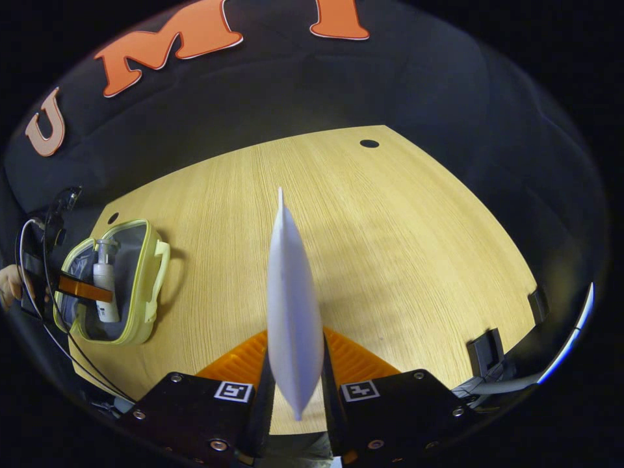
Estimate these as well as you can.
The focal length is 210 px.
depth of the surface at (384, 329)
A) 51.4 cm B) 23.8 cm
B)
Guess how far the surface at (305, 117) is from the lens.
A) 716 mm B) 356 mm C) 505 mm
C)
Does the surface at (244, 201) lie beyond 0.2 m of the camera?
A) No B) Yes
B)
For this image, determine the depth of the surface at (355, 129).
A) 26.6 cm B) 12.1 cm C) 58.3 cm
C)
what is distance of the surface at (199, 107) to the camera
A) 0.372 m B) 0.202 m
A)
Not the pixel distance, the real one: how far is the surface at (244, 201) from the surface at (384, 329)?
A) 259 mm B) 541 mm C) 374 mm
C)
